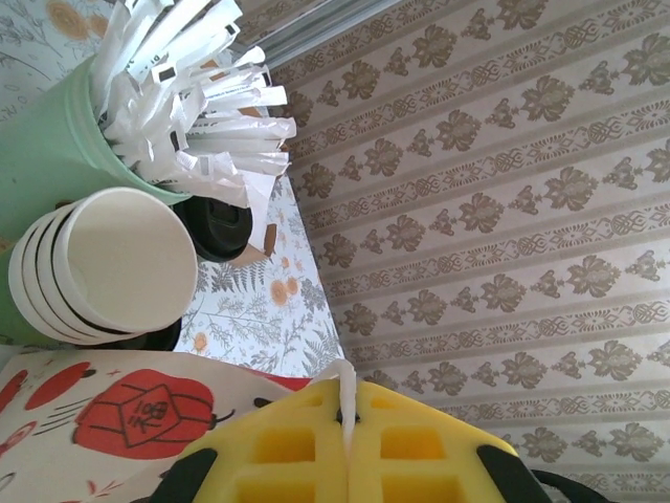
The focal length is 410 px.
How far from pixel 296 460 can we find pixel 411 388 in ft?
2.524

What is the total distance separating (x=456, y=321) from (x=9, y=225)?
64.4 centimetres

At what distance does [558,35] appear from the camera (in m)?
0.590

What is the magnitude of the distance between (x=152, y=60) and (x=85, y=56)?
0.719 ft

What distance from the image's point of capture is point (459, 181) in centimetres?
68.5

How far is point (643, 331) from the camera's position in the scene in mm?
620

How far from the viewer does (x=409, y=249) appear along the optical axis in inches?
29.17

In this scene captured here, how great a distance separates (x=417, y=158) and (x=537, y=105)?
7.85 inches

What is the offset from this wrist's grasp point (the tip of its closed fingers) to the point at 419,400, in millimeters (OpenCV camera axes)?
(155, 254, 696)

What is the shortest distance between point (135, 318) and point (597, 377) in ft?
2.299

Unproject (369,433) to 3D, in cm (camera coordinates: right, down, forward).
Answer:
(0.5, 3.0, 6.8)

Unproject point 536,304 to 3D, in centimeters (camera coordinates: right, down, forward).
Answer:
(32.9, 8.7, 67.4)

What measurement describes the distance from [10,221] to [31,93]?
5.46 inches

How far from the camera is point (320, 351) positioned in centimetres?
69.1

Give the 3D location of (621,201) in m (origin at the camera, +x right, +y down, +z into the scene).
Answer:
(0.420, -0.075, 0.600)

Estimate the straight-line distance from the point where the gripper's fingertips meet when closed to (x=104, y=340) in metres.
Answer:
0.207

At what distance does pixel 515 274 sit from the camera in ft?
2.222

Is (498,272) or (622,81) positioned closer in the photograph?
(622,81)

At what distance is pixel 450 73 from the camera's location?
658 millimetres

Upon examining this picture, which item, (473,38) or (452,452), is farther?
(473,38)

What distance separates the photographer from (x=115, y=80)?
0.671 ft

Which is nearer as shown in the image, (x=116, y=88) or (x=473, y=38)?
(x=116, y=88)

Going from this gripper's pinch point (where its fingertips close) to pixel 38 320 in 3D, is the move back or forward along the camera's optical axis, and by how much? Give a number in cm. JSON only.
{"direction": "forward", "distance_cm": 13.8}

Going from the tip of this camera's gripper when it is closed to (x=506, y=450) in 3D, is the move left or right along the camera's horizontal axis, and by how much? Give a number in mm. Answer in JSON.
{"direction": "right", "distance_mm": 24}

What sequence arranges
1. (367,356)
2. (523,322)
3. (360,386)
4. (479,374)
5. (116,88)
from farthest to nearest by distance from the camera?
(367,356) > (479,374) > (523,322) > (116,88) > (360,386)

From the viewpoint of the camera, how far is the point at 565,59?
59.3 centimetres

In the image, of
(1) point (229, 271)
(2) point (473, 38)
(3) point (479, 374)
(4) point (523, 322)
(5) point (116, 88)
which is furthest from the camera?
(3) point (479, 374)
